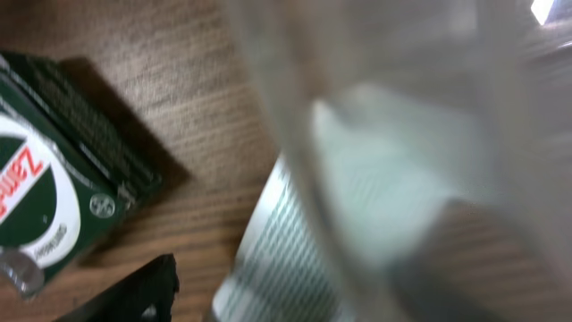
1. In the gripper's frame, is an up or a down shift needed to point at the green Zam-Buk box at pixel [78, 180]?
up
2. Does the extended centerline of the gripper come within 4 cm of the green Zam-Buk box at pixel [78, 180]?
no
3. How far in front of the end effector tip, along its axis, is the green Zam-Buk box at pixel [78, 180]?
0.7 cm
